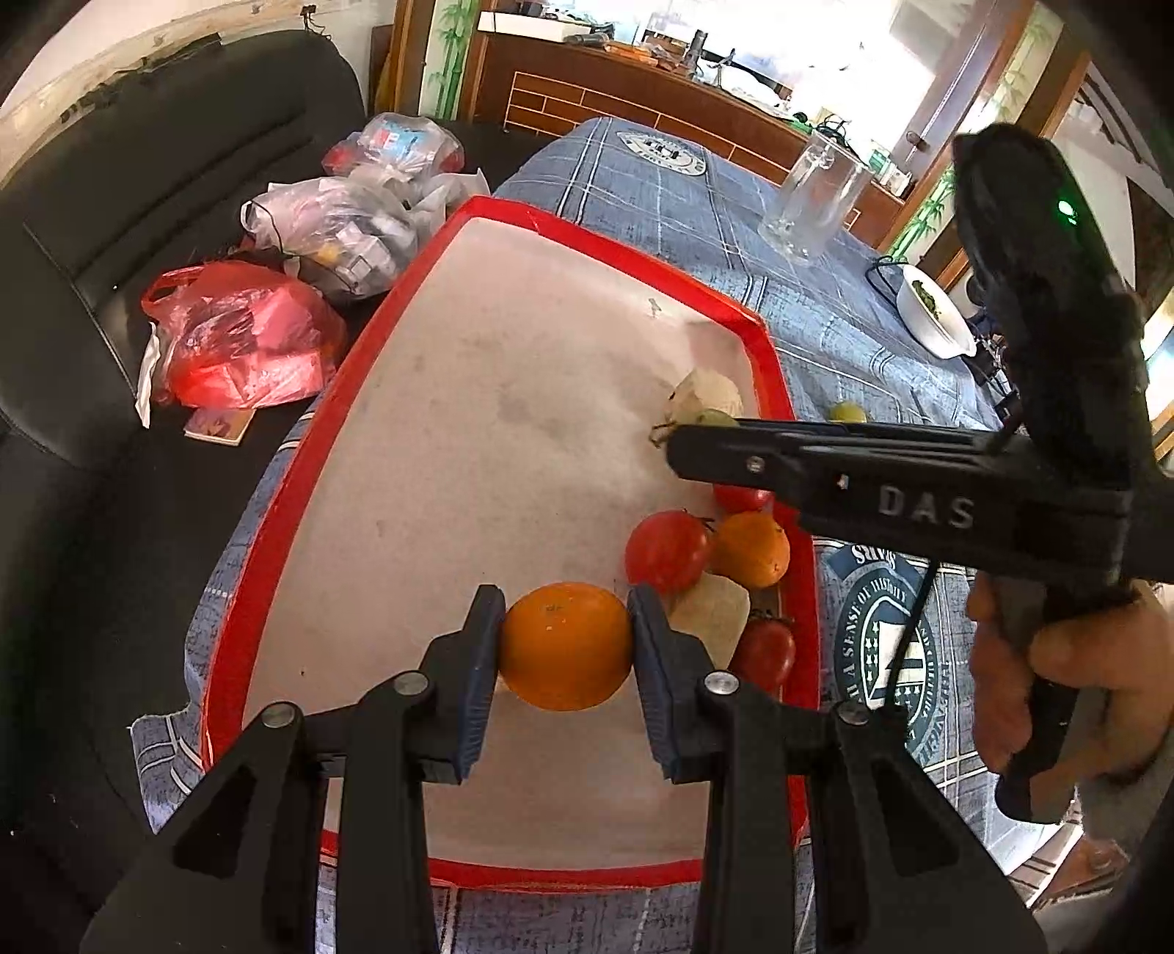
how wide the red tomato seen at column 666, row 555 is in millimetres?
32 mm
